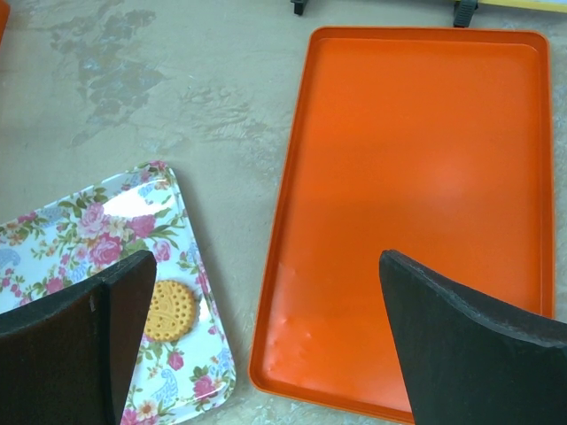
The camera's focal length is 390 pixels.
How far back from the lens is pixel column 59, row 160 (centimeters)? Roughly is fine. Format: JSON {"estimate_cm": 37}
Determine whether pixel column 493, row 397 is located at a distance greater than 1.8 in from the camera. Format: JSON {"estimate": true}
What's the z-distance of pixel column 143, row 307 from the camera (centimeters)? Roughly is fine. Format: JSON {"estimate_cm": 13}
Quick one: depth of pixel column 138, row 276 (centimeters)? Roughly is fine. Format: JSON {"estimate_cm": 13}
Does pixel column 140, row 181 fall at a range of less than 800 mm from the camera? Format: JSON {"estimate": true}
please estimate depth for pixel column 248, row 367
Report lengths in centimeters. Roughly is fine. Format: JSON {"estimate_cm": 28}
